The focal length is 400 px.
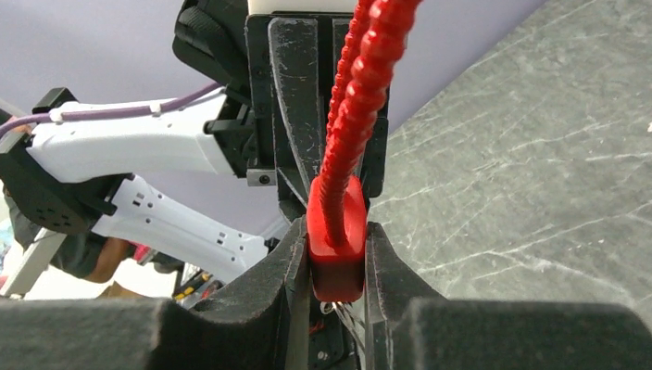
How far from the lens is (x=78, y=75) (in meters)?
0.67

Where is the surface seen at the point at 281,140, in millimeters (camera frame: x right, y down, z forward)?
(-23, -23, 208)

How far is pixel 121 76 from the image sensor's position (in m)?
0.68

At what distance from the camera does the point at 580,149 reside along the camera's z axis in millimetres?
439

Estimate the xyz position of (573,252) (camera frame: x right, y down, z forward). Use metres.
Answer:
(0.251, 0.069, 0.388)

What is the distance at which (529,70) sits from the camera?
0.57 metres

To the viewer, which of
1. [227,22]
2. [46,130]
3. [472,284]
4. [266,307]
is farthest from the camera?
[472,284]

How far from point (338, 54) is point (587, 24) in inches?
20.65

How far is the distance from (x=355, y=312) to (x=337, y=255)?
1.607ft

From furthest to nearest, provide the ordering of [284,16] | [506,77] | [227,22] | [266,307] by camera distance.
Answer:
[506,77], [227,22], [284,16], [266,307]

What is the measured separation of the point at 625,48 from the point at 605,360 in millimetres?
584

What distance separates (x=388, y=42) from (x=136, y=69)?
2.290ft

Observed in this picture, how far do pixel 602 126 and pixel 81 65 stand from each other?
752mm

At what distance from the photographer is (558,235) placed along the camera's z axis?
409 mm

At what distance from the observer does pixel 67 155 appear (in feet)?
1.24

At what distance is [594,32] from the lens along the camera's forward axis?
0.51m

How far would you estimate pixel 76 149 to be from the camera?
37.2 centimetres

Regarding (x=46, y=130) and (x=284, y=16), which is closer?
(x=284, y=16)

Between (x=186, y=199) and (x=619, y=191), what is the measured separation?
758 mm

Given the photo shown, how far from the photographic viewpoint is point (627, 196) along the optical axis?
1.229ft

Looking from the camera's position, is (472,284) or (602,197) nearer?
(602,197)

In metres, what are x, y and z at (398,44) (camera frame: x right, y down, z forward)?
(0.013, -0.025, 0.071)

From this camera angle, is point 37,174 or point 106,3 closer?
point 37,174
